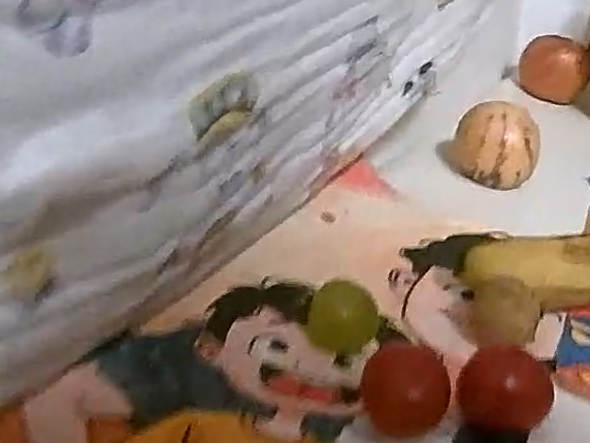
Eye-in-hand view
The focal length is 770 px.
If this photo were rotated 90 degrees clockwise, would the small tan round fruit at (504, 313) be above or below the red tomato at (407, 383)? Return JSON.
Answer: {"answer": "below"}
Which would survive longer if the image were gradually cropped from the left: the red tomato at (407, 383) or the small tan round fruit at (504, 313)? Return JSON.
Answer: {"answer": "the small tan round fruit"}
